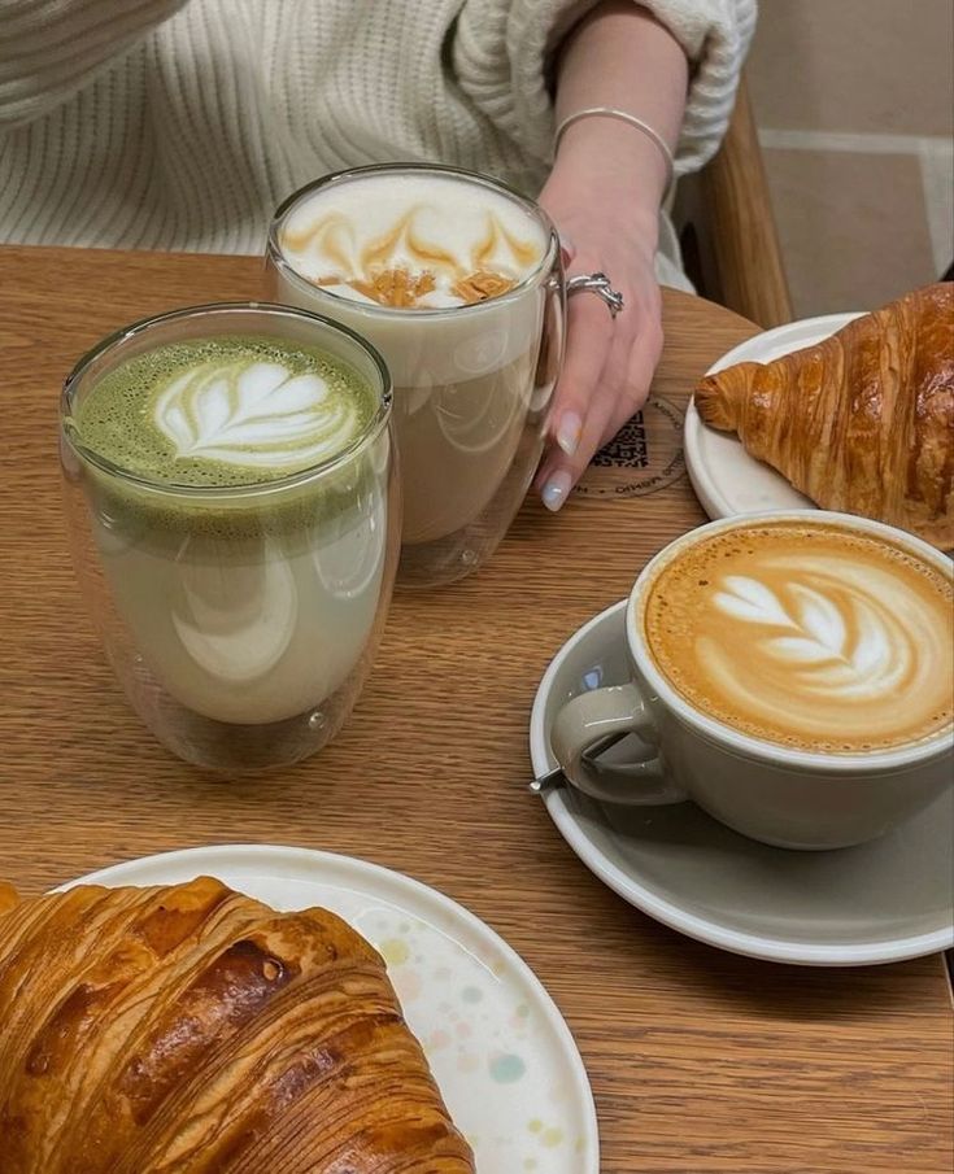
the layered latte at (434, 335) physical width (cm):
8
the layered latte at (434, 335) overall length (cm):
11
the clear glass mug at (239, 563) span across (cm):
8
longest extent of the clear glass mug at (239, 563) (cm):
12
